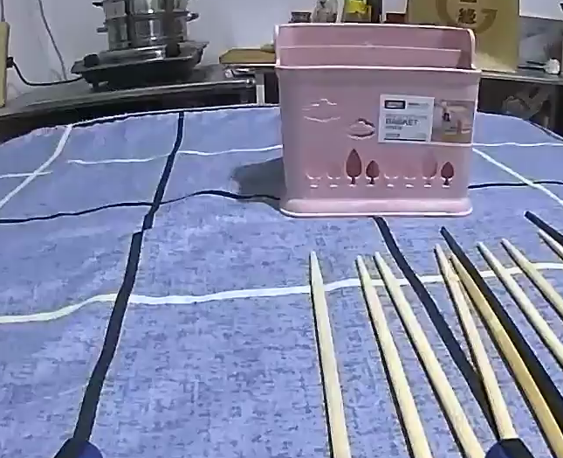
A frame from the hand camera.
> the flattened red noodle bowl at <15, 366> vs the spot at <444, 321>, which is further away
This photo doesn't show any flattened red noodle bowl.
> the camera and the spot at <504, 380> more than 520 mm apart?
nope
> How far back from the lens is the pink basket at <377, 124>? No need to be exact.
371 mm
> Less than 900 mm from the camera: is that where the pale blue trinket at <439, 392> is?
I can't tell, because I don't see any pale blue trinket.
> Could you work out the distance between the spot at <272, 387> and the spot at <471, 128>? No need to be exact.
251 mm
